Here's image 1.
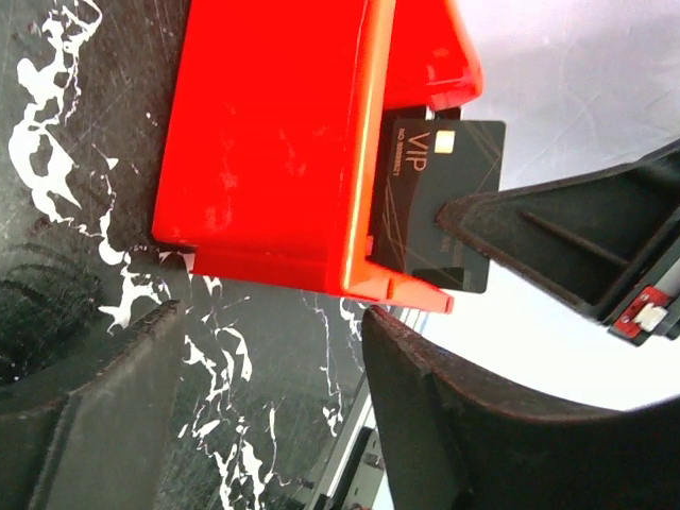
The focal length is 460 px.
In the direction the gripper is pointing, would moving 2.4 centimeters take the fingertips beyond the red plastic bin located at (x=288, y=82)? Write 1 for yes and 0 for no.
0
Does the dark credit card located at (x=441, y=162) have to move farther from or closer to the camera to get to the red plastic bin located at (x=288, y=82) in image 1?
closer
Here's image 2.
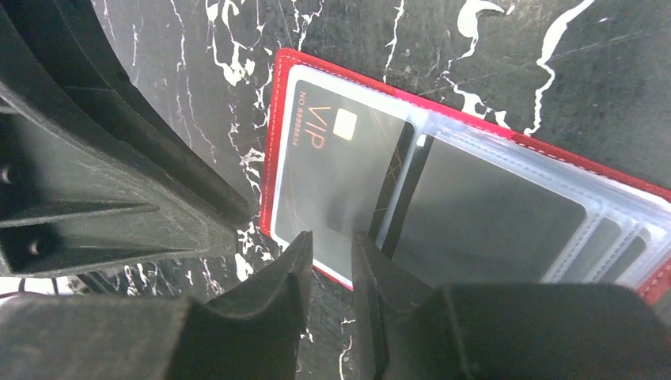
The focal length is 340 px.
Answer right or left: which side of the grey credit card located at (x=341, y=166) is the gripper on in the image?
left
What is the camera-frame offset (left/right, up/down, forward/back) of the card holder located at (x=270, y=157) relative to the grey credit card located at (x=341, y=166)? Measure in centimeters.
left 3.7; up 0.7; forward 3.4
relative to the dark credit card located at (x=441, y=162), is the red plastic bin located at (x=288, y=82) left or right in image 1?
left
